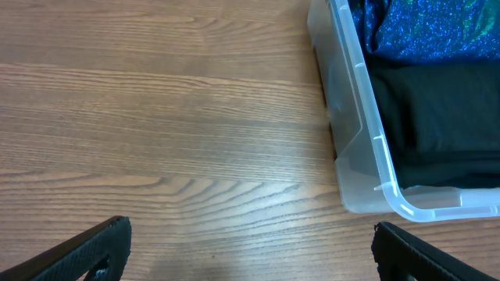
the black garment located at <438, 100> distance (gripper tips) ... 238mm
